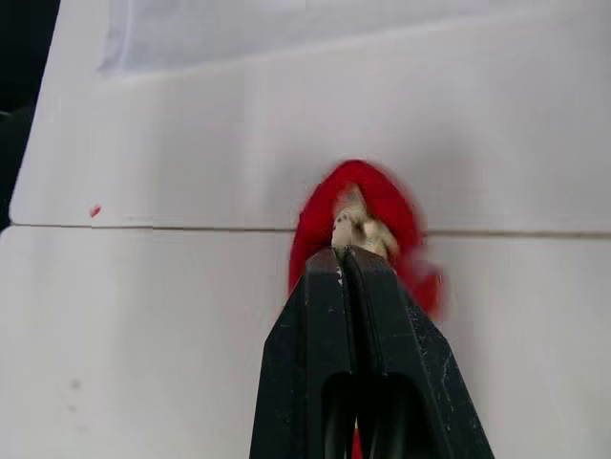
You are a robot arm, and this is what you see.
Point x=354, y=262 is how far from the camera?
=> 3.1 inches
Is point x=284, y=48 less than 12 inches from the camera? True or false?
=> True
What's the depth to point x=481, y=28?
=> 7.4 inches
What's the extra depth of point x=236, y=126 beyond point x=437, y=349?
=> 5.9 inches
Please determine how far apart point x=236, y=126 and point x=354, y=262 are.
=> 6.1 inches
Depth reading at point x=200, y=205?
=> 8.1 inches
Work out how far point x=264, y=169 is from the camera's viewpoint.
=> 7.9 inches
